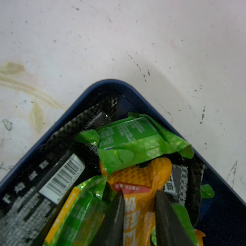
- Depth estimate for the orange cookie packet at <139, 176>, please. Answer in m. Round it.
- about 0.09 m
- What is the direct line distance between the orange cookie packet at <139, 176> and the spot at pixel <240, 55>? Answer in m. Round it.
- about 0.19 m
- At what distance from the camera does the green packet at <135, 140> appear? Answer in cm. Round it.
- about 9 cm
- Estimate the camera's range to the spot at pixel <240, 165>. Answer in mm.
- about 168 mm
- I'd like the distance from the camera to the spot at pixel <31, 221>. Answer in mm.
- about 85 mm
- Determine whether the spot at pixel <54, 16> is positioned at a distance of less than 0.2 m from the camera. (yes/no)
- yes
